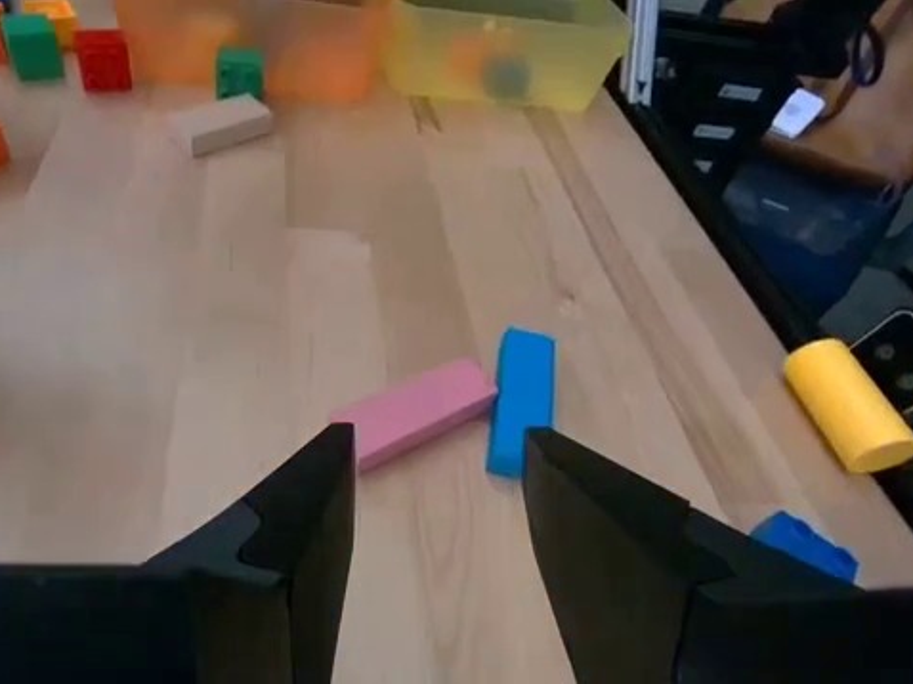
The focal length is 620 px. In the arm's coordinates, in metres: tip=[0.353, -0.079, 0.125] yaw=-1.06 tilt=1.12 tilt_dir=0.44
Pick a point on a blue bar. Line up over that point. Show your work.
Blue bar: at (518, 396)
Spot straight below the gripper: (340, 677)
Gap right in the image ≈ 0.073 m
Gap up in the image ≈ 0.112 m
Image right, in the arm's axes = (cos(yaw), sin(yaw)) = (cos(-1.06), sin(-1.06)) = (0.489, -0.872)
Image up, in the arm's axes = (-sin(yaw), cos(yaw)) = (0.872, 0.489)
Move = gap right · image right + gap up · image up = 0.073 · (0.489, -0.872) + 0.112 · (0.872, 0.489) = (0.133, -0.009) m
New position = tip + move = (0.353, -0.079) + (0.133, -0.009) = (0.486, -0.088) m
Distance to move = √(0.133² + (-0.009)²) = 0.133 m
Lined up to begin with (within 0.02 m)? 0.133 ≥ 0.02, so no
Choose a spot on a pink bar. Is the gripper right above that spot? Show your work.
Pink bar: at (415, 411)
Spot straight below the gripper: (340, 677)
Gap right in the image ≈ 0.027 m
Gap up in the image ≈ 0.099 m
Image right, in the arm's axes = (cos(yaw), sin(yaw)) = (cos(-1.06), sin(-1.06)) = (0.489, -0.872)
Image up, in the arm's axes = (-sin(yaw), cos(yaw)) = (0.872, 0.489)
Move = gap right · image right + gap up · image up = 0.027 · (0.489, -0.872) + 0.099 · (0.872, 0.489) = (0.100, 0.025) m
New position = tip + move = (0.353, -0.079) + (0.100, 0.025) = (0.453, -0.054) m
Distance to move = √(0.100² + 0.025²) = 0.103 m
Lined up (within 0.02 m)? 0.103 ≥ 0.02, so no
